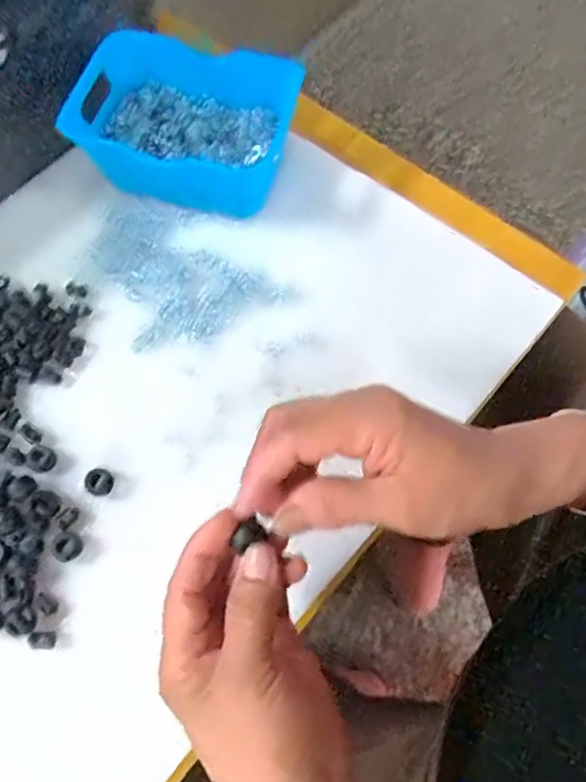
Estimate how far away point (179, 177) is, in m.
0.403
